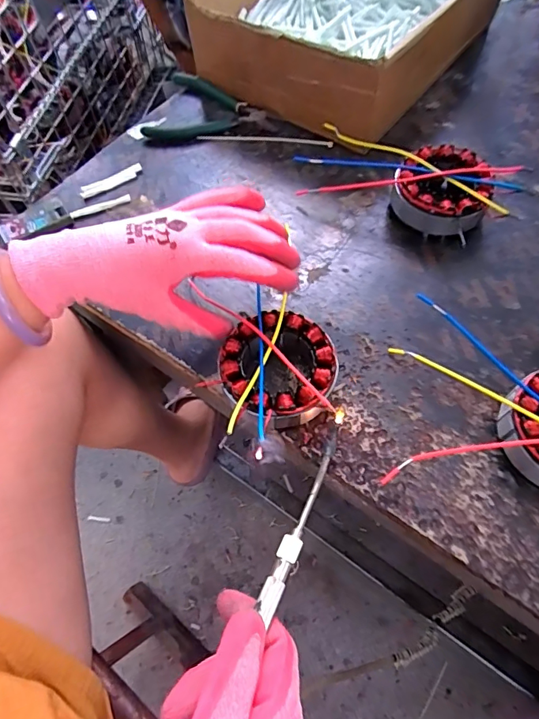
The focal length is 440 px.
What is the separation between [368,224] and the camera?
1.438 feet

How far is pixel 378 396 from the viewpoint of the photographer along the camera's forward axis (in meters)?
0.349

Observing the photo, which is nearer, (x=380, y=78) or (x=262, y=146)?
(x=380, y=78)

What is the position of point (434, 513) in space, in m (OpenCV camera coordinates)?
(0.114, 0.106, 0.303)

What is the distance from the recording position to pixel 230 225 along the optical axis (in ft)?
1.026

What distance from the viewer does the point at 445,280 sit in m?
0.404

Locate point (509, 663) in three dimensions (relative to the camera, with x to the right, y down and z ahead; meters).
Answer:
(0.326, 0.413, 0.589)

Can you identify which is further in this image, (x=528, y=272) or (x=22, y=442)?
(x=528, y=272)

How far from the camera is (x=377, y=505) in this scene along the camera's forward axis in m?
0.308

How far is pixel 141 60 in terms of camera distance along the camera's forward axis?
130.5 centimetres

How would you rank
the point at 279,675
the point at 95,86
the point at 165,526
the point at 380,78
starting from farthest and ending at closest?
the point at 95,86
the point at 165,526
the point at 380,78
the point at 279,675

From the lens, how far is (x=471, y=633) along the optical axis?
60.3 cm

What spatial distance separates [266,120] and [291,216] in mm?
135

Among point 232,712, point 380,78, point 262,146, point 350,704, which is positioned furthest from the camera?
point 350,704

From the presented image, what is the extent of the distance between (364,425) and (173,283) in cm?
17.4

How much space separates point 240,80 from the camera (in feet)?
1.642

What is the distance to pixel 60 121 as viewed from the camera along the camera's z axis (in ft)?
3.148

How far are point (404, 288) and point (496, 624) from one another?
0.651 meters

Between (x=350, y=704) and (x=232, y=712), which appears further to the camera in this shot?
(x=350, y=704)

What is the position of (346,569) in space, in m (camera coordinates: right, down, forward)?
(0.137, 0.376, 0.778)

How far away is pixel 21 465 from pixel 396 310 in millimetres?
334

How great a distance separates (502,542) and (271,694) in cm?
18.0

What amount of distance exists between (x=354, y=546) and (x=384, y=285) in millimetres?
436
